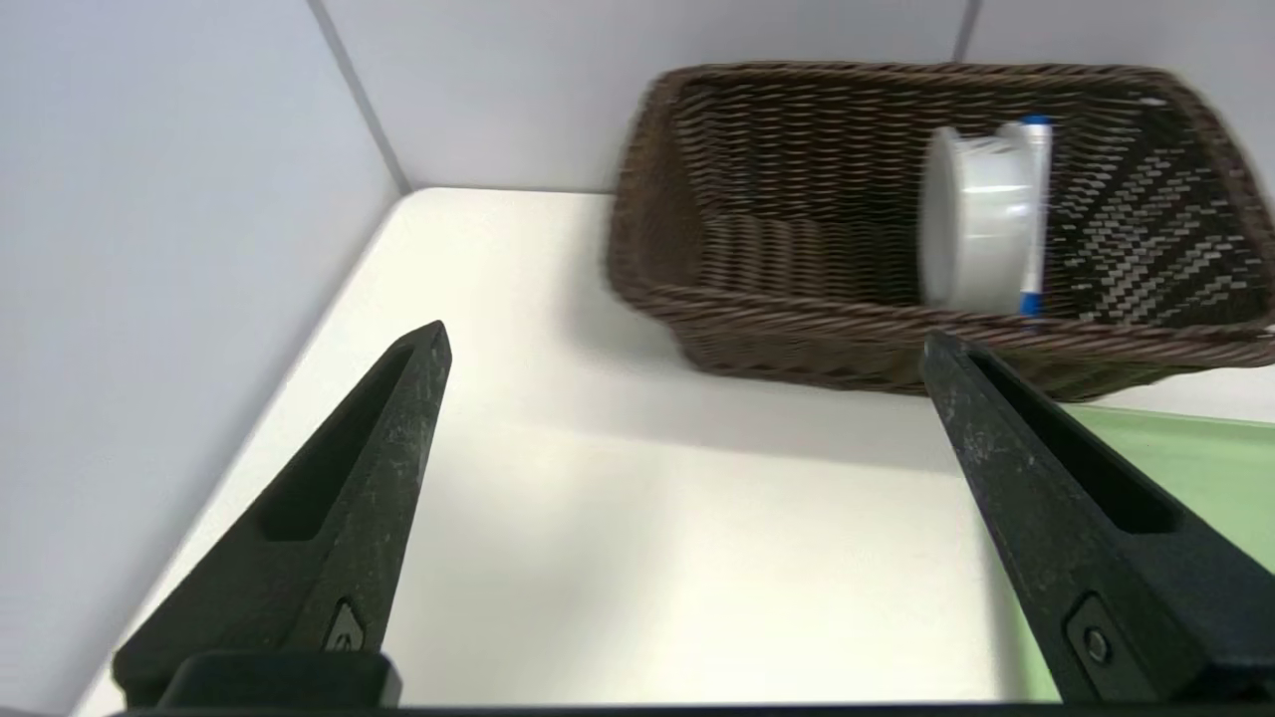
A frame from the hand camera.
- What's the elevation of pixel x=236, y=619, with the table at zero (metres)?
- Relative to the table, the height of pixel x=236, y=619 is 0.255 metres.
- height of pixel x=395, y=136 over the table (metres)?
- Measured up from the table, pixel x=395, y=136 is at 0.052 metres.
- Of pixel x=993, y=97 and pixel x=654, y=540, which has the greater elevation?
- The one that's higher is pixel x=993, y=97.
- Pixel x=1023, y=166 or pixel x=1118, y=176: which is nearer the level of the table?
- Of pixel x=1023, y=166 and pixel x=1118, y=176, pixel x=1118, y=176 is lower.
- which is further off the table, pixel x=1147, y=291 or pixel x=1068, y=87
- The one that's higher is pixel x=1068, y=87.
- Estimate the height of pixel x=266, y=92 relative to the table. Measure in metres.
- Pixel x=266, y=92 is 0.138 metres above the table.
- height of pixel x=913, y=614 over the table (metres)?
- Relative to the table, the height of pixel x=913, y=614 is 0.000 metres.
